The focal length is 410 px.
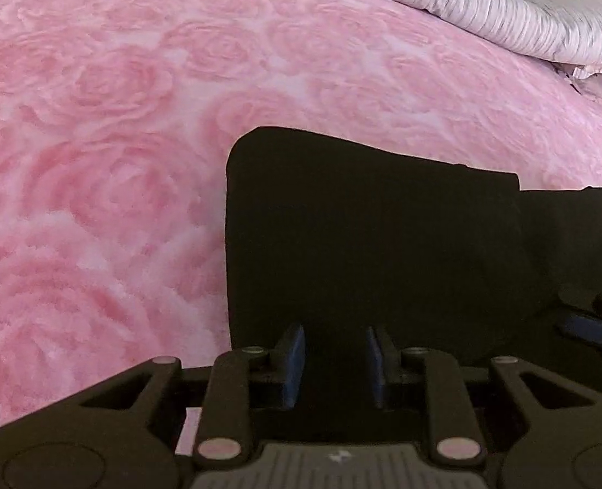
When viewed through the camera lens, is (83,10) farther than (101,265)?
Yes

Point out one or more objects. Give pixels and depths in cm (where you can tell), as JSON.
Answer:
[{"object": "pink rose-patterned bedspread", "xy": [101, 114], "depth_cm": 25.7}, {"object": "black garment", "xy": [401, 246]}]

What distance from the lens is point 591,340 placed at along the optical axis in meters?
0.19

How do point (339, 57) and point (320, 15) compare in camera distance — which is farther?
point (320, 15)

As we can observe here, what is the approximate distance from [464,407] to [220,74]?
340 mm

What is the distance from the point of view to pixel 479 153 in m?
0.40

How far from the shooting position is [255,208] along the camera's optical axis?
19.5 centimetres

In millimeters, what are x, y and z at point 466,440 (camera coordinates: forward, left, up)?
(61, -28, -34)

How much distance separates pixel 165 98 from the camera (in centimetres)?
29.2

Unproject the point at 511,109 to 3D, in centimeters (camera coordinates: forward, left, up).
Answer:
(52.7, -30.9, 20.3)

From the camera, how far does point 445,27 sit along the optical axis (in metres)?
0.66

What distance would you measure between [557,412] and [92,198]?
231 millimetres

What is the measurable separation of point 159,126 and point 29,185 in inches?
4.11

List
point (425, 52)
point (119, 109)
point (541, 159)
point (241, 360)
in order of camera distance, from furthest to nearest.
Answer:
1. point (425, 52)
2. point (541, 159)
3. point (119, 109)
4. point (241, 360)

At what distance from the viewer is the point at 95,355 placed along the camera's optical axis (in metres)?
0.16

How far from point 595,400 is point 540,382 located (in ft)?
0.05

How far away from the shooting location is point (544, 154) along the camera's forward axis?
47.1 cm

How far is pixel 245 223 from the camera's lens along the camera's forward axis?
0.19m
